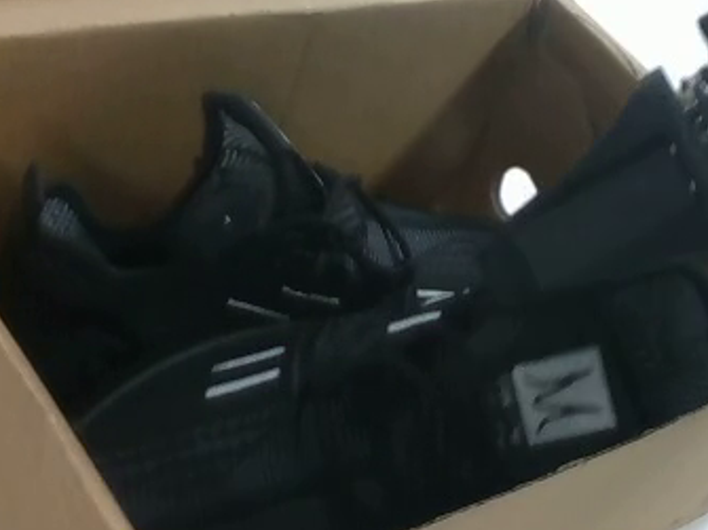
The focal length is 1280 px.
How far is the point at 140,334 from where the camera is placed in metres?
0.435

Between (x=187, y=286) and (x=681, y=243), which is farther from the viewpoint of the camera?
(x=187, y=286)

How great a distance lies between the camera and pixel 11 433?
13.13 inches

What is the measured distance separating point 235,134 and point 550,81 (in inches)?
6.98

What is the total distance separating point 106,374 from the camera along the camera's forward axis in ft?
1.400

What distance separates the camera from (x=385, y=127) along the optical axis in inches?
22.71

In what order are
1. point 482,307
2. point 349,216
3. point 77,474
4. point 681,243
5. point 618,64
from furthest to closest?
point 618,64 → point 349,216 → point 482,307 → point 681,243 → point 77,474

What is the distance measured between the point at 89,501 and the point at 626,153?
17.2cm

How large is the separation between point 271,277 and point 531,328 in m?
0.102

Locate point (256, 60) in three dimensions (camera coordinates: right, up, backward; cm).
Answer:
(-3.7, 7.8, -50.2)

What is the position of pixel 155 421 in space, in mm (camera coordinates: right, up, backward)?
(-61, -48, -393)

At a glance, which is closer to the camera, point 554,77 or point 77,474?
point 77,474

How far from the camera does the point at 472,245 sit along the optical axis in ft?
1.771

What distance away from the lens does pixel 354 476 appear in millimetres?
405

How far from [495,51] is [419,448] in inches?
9.19

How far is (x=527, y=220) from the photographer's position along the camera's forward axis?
0.379m

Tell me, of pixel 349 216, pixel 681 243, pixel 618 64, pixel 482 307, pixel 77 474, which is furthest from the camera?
pixel 618 64

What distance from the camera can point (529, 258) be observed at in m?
0.378

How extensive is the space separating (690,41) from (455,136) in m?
0.335

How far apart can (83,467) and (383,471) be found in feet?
0.404

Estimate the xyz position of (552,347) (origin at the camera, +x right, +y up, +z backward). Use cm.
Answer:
(6.3, -2.6, -40.2)

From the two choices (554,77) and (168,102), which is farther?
(554,77)

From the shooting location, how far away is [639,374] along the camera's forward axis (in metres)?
0.430
